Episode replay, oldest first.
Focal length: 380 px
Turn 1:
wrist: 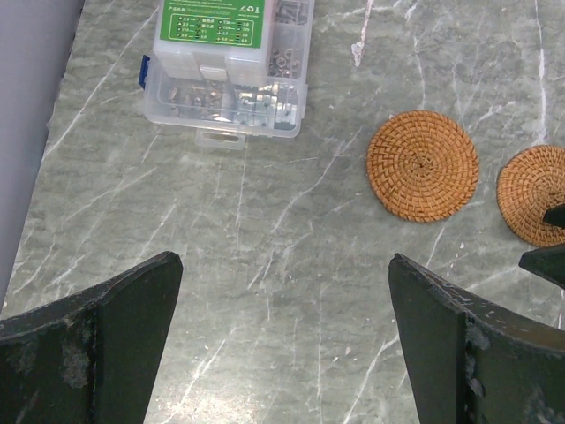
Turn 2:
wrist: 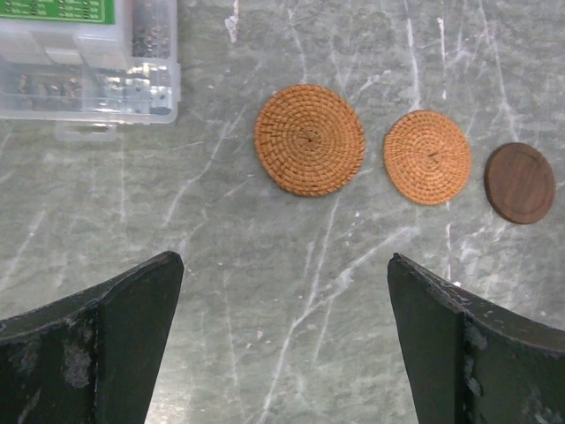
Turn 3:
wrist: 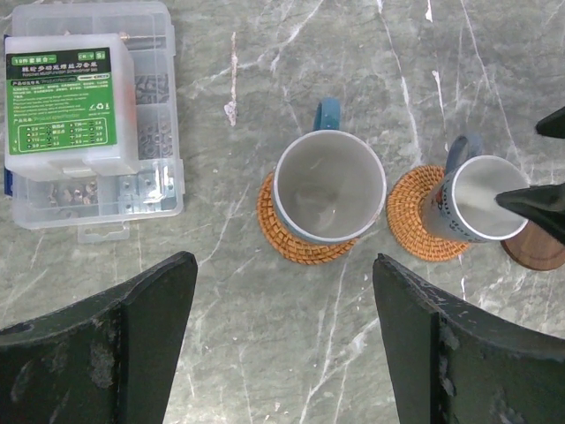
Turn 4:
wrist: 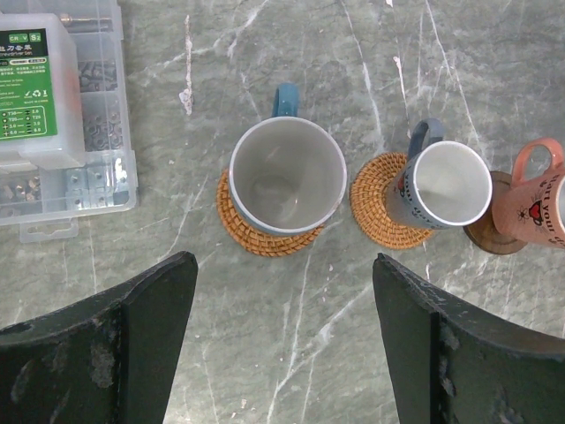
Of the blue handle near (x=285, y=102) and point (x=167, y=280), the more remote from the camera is the blue handle near (x=285, y=102).
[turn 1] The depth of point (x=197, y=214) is 35.7 cm.
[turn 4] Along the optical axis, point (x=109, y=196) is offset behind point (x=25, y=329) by 23.9 cm.
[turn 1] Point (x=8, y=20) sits 33.3 cm from the camera.
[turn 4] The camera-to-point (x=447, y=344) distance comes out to 7.5 cm.
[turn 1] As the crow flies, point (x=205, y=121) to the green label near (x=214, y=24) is 7.6 cm.
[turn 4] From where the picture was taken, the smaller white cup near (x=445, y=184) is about 34.0 cm away.
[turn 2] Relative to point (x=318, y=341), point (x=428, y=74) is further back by 5.2 cm.
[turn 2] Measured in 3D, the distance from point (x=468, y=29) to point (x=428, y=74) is 7.9 cm.
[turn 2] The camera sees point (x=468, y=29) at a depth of 41.6 cm.
